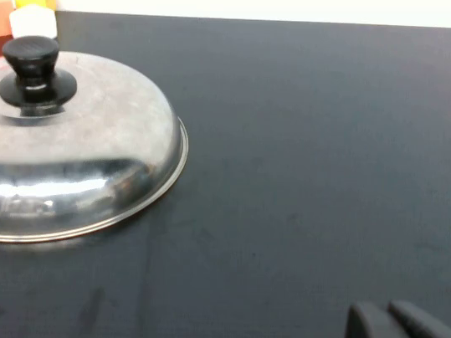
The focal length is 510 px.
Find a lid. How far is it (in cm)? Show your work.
Pixel: (37, 153)
Edge pixels: (51, 39), (51, 239)
Span in the image = 239 - 39 = 200 px
Physical span ≈ 13.9 cm
Distance from the camera = focal length × physical span / span in the image = 510 × 13.9 / 200 = 35.4 cm
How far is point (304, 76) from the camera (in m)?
0.509
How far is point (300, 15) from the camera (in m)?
0.618
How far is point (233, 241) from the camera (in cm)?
33.5
